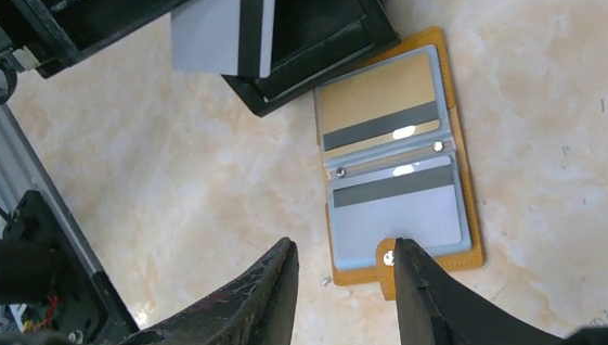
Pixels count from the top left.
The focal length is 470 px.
| point (475,318) distance to camera | 3.1 inches |
| closest between point (473,118) and point (597,131) | point (597,131) |
| point (551,267) depth (from camera) | 9.7 inches |
